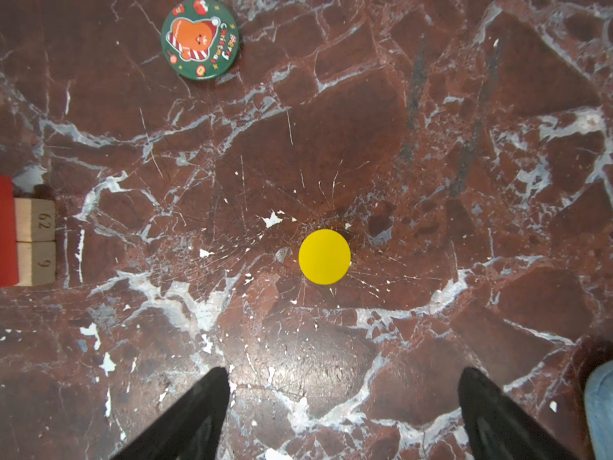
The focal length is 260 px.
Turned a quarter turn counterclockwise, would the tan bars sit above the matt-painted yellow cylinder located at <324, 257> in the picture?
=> no
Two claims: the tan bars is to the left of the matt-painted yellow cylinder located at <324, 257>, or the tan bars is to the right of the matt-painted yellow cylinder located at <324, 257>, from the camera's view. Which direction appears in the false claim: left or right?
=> right
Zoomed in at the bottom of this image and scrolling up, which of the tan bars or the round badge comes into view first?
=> the tan bars
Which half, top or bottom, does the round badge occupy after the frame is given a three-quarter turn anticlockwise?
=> top
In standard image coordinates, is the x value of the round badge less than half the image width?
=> yes
